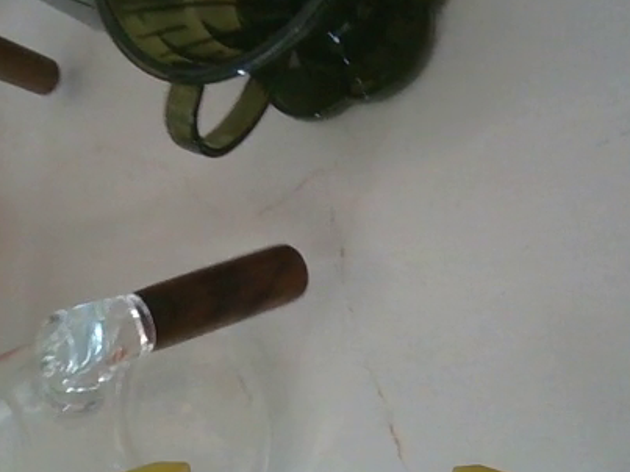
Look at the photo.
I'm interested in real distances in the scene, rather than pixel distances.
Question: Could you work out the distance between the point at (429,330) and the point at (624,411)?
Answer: 70 millimetres

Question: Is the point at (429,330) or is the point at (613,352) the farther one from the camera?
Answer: the point at (429,330)

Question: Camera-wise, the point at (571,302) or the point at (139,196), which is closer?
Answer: the point at (571,302)

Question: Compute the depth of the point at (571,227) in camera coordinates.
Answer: 206 millimetres

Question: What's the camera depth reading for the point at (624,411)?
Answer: 195 millimetres

